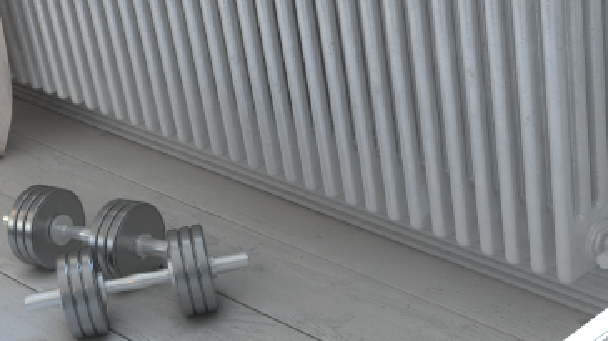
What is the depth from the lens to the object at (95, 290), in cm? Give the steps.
Opposite edges: (24, 306), (248, 259)
True size parallel to the image plane ≈ 33.1 cm
Size in pixels = √((248 - 24)² + (306 - 259)²) = 229 px
Focal length ≈ 1480 px
Distance = focal length × true size / size in pixels = 1480 × 33.1 / 229 = 213.9 cm
